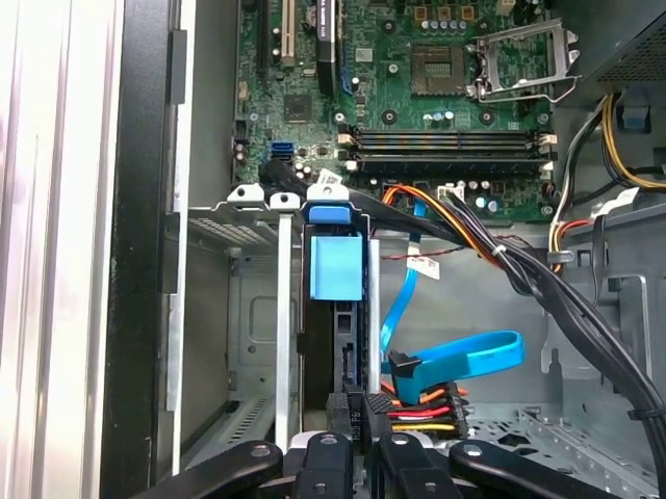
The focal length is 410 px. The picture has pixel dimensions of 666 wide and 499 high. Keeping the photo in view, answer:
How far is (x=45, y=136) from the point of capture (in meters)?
0.34

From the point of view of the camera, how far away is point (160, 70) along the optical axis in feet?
0.53

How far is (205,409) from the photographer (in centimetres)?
24.8

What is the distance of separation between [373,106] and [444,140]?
61mm

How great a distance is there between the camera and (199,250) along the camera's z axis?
0.25m

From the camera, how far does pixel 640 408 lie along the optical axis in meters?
0.19

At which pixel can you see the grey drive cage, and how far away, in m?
(255, 312), 0.323 m

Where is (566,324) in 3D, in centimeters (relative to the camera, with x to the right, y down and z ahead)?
(12.0, 3.6, 20.8)

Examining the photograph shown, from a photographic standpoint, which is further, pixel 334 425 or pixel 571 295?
pixel 571 295

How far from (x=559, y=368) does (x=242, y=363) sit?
22.2 centimetres

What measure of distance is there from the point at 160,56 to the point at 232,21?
0.596ft

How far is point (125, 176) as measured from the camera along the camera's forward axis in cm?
15.7

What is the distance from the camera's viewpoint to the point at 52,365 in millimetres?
327

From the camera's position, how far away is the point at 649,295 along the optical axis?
21.3 centimetres

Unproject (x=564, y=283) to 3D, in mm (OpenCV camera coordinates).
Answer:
(134, 17, 235)

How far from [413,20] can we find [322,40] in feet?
0.37

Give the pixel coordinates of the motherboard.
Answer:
(417,95)

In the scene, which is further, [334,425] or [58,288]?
[58,288]

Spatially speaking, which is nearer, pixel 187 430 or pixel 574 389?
pixel 187 430

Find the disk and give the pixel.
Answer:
(338, 271)
